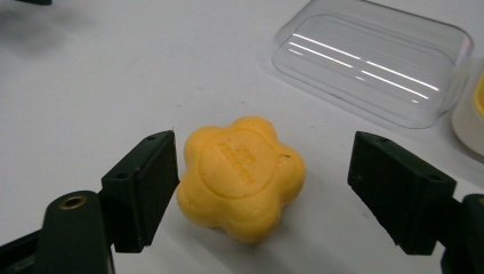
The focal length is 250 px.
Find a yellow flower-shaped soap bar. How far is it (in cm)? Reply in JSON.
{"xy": [242, 179], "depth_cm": 11.3}
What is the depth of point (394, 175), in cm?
7.5
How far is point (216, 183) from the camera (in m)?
0.113
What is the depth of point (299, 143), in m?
0.163
